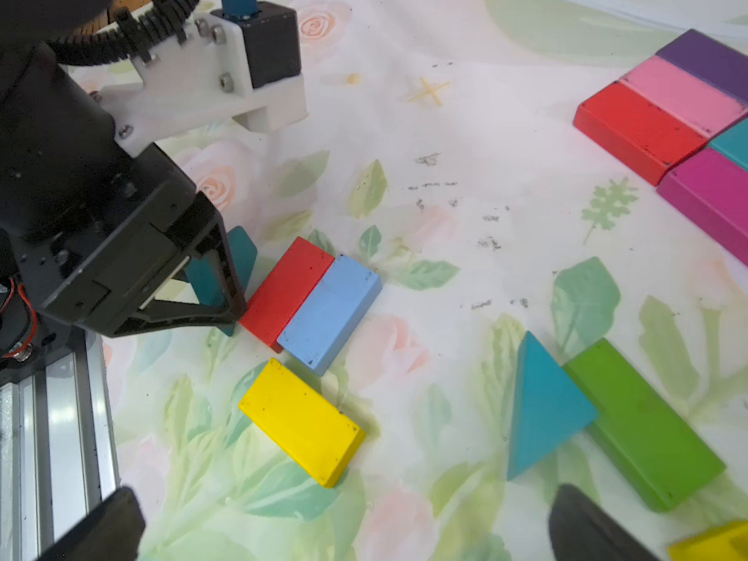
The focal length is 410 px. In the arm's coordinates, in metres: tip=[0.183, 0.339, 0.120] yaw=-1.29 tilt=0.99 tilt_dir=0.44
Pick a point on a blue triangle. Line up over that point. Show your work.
Blue triangle: pixel (547, 406)
Going straight down, the gripper lands at: (403, 511)
Gap right in the image ≈ 0.063 m
Gap up in the image ≈ 0.034 m
Image right, in the arm's axes = (cos(yaw), sin(yaw)) = (cos(-1.29), sin(-1.29)) = (0.277, -0.961)
Image up, in the arm's axes = (-sin(yaw), cos(yaw)) = (0.961, 0.277)
Move = gap right · image right + gap up · image up = 0.063 · (0.277, -0.961) + 0.034 · (0.961, 0.277) = (0.050, -0.051) m
Goal = tip + move = (0.183, 0.339) + (0.050, -0.051) = (0.233, 0.288) m
Length of the move = √(0.050² + (-0.051)²) = 0.071 m
Already lined up (within 0.02 m)? 0.071 ≥ 0.02, so no
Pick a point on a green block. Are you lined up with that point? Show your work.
Green block: pixel (639, 426)
Going straight down, the gripper lands at: (403, 511)
Gap right in the image ≈ 0.099 m
Gap up in the image ≈ 0.028 m
Image right, in the arm's axes = (cos(yaw), sin(yaw)) = (cos(-1.29), sin(-1.29)) = (0.277, -0.961)
Image up, in the arm's axes = (-sin(yaw), cos(yaw)) = (0.961, 0.277)
Move = gap right · image right + gap up · image up = 0.099 · (0.277, -0.961) + 0.028 · (0.961, 0.277) = (0.054, -0.087) m
Goal = tip + move = (0.183, 0.339) + (0.054, -0.087) = (0.237, 0.252) m
Length of the move = √(0.054² + (-0.087)²) = 0.102 m
Lined up (within 0.02 m)? 0.102 ≥ 0.02, so no
